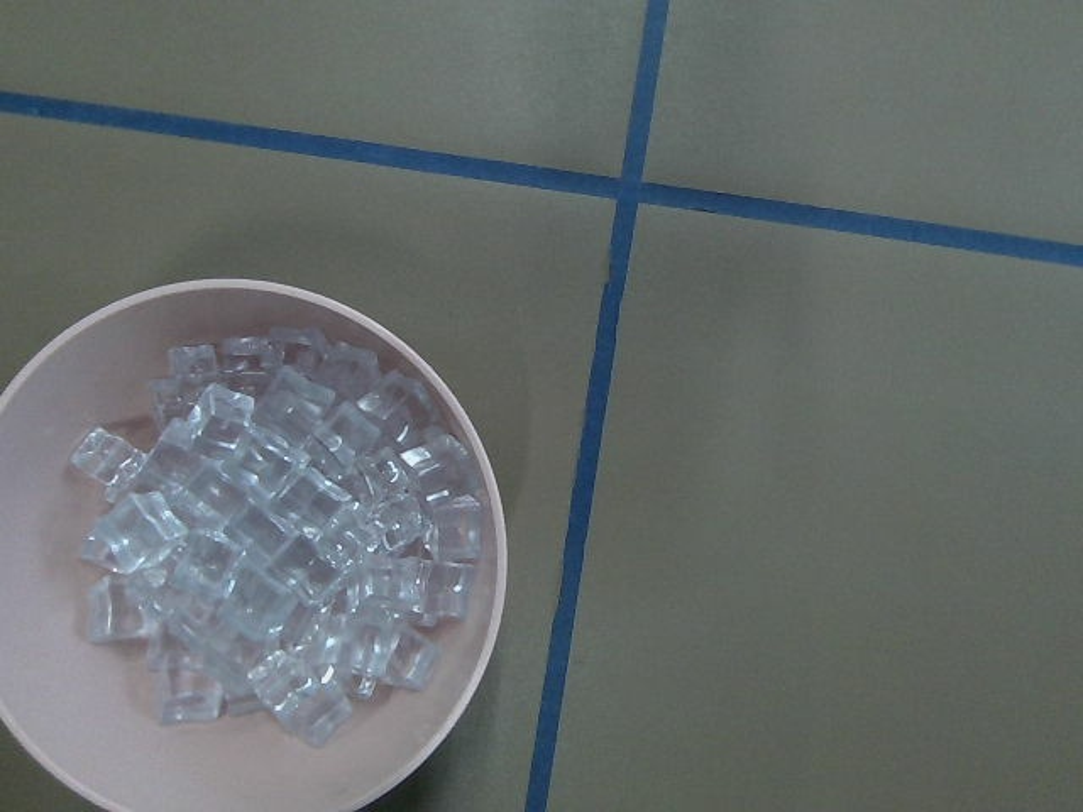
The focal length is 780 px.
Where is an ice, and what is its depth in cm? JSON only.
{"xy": [137, 533], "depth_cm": 31.7}
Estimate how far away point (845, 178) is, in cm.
37.4
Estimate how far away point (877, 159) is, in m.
0.374
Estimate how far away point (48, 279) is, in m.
0.379
